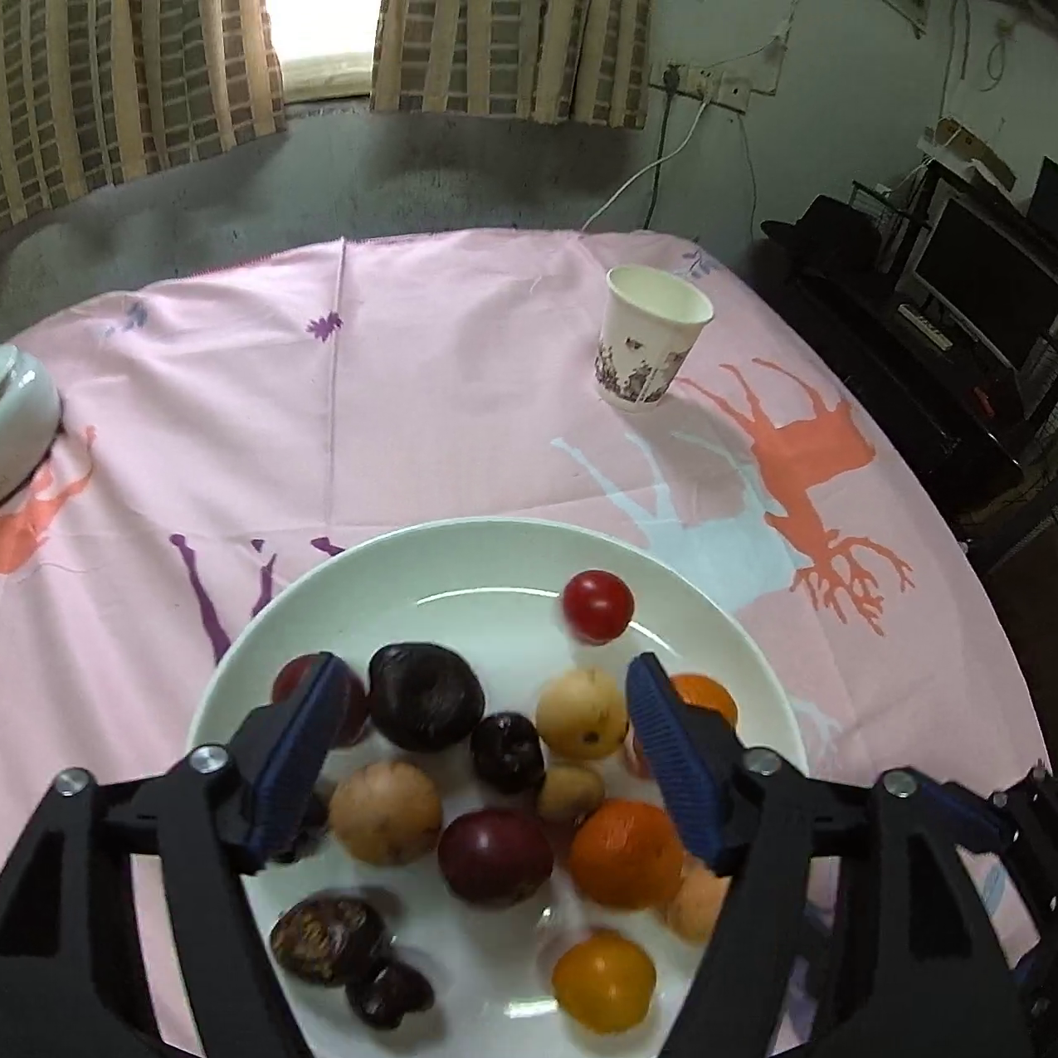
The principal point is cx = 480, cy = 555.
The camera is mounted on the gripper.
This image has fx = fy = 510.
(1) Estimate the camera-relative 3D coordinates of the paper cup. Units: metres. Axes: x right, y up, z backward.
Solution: (0.101, 0.113, -0.284)
